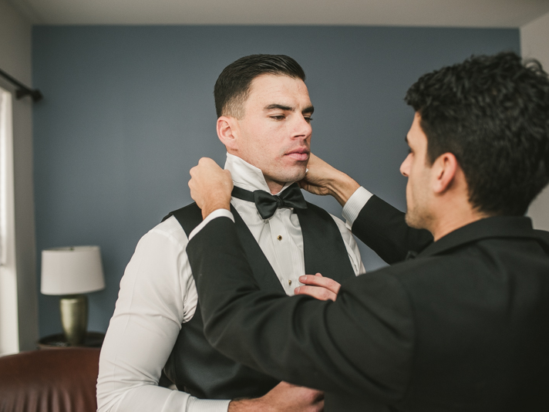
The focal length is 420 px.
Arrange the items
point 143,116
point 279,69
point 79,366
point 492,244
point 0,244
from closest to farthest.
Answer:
1. point 492,244
2. point 279,69
3. point 79,366
4. point 0,244
5. point 143,116

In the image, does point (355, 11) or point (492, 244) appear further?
point (355, 11)

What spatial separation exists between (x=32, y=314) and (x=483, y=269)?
3.69m

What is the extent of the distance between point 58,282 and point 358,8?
3.17 meters

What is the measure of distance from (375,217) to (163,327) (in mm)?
739

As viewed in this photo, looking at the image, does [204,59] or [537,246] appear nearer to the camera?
[537,246]

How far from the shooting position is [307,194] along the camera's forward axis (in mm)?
3640

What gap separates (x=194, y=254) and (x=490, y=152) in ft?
2.04

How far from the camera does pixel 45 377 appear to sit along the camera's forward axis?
1.50m

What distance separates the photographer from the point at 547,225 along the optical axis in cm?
385

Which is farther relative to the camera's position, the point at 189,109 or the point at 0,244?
the point at 189,109

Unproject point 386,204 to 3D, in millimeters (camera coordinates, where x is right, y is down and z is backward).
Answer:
(374, -4, -1393)

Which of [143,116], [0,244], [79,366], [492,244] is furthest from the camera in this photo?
[143,116]

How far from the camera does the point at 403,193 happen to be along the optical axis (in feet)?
12.5

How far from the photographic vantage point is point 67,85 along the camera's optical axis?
3.53m

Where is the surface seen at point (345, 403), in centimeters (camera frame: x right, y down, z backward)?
(15, 41, -87)

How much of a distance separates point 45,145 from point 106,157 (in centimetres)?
52

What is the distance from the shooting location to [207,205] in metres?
1.02

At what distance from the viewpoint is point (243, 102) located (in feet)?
4.27

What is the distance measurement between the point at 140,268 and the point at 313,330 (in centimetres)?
51

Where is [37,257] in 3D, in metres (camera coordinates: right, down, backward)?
(-2.02, 0.44, -3.51)

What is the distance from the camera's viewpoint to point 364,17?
365 centimetres

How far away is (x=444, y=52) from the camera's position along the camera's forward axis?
3900mm
